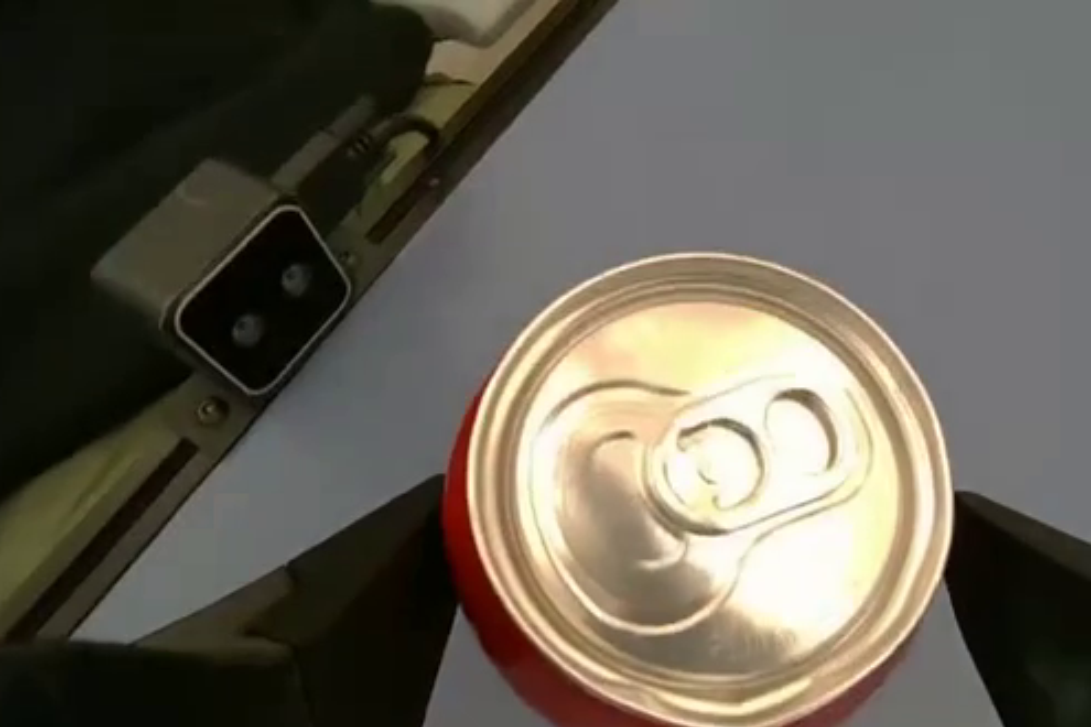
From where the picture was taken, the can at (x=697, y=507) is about 8.0 centimetres away.
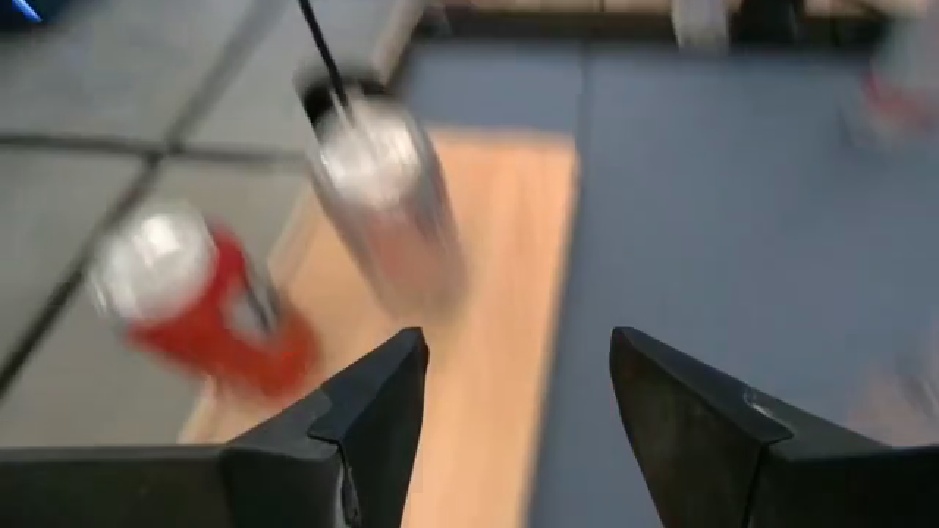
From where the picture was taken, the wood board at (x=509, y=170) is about 37.2 centimetres away.
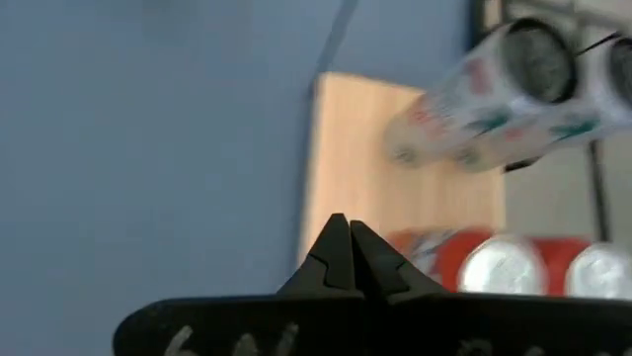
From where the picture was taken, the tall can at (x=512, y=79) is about 17.1 centimetres away.
